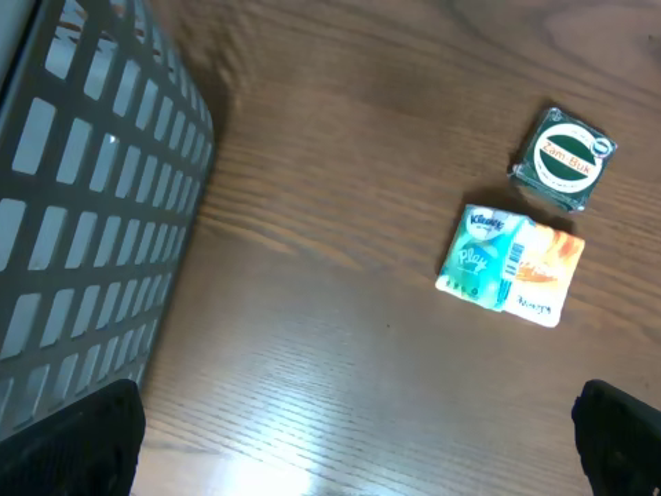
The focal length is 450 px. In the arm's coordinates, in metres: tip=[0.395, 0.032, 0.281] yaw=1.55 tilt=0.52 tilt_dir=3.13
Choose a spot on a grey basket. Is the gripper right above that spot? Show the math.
Grey basket: pixel (53, 207)
Going straight down, the gripper lands at: (353, 310)
Offset right in the picture: about -0.121 m
Offset up in the picture: about 0.053 m
Picture right, in the arm's axes = (cos(yaw), sin(yaw)) = (cos(1.55), sin(1.55)) = (0.021, 1.000)
Picture up, in the arm's axes = (-sin(yaw), cos(yaw)) = (-1.000, 0.021)
Move = offset right * picture right + offset up * picture up = -0.121 * (0.021, 1.000) + 0.053 * (-1.000, 0.021) = (-0.056, -0.120) m
Target = tip + move = (0.395, 0.032) + (-0.056, -0.120) = (0.339, -0.088) m
Length of the move = sqrt((-0.056)^2 + (-0.120)^2) = 0.132 m
Lined up (within 0.02 m)? 0.132 >= 0.02, so no
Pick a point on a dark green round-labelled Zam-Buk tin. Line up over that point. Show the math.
Dark green round-labelled Zam-Buk tin: pixel (569, 150)
Going straight down, the gripper lands at: (353, 310)
Offset right in the picture: about 0.172 m
Offset up in the picture: about 0.133 m
Picture right, in the arm's axes = (cos(yaw), sin(yaw)) = (cos(1.55), sin(1.55)) = (0.021, 1.000)
Picture up, in the arm's axes = (-sin(yaw), cos(yaw)) = (-1.000, 0.021)
Move = offset right * picture right + offset up * picture up = 0.172 * (0.021, 1.000) + 0.133 * (-1.000, 0.021) = (-0.129, 0.175) m
Target = tip + move = (0.395, 0.032) + (-0.129, 0.175) = (0.266, 0.207) m
Length of the move = sqrt((-0.129)^2 + 0.175^2) = 0.217 m
Already lined up (within 0.02 m)? 0.217 >= 0.02, so no
